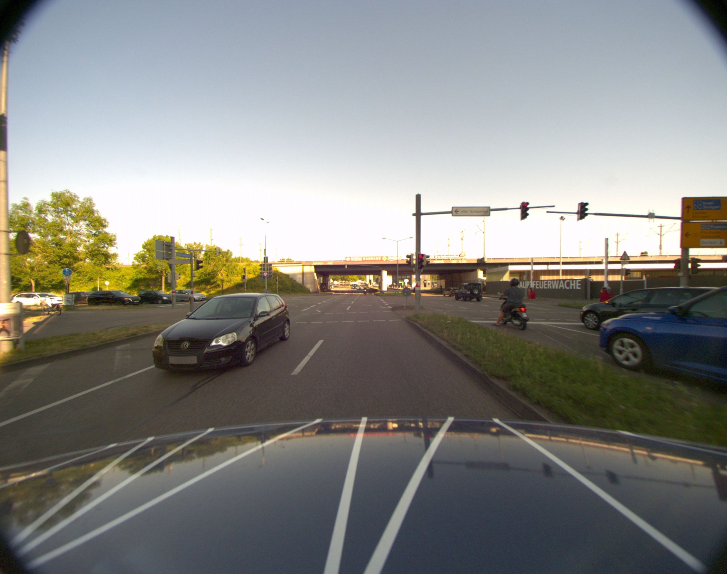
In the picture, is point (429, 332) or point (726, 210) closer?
point (429, 332)

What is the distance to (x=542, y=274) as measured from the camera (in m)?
43.5

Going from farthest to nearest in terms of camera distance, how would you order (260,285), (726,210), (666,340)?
(260,285) > (726,210) > (666,340)

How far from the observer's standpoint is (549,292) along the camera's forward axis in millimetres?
33284

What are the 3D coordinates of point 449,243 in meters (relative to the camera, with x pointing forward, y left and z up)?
(71.85, -23.70, 13.06)

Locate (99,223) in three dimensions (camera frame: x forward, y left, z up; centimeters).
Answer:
(2237, 2326, 578)

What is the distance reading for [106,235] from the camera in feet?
72.8

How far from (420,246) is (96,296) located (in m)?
31.1

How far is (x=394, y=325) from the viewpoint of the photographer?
34.5 ft

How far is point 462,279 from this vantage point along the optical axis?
60784 millimetres

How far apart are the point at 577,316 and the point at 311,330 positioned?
1465 cm

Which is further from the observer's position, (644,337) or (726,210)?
(726,210)

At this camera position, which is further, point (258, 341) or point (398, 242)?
point (398, 242)

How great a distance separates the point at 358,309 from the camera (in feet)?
59.7

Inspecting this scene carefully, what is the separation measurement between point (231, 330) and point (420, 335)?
543cm

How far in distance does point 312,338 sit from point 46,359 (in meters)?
6.28

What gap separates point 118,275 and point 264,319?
243 feet

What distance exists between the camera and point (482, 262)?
52.0 m

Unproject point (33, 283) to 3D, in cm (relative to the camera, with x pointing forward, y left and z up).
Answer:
(4620, 6000, 109)

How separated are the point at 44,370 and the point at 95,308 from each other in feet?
68.5

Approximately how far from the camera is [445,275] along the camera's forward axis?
73.5 m

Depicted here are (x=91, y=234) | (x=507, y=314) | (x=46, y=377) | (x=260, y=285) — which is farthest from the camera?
(x=260, y=285)

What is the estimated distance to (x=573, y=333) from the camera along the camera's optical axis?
27.9 ft
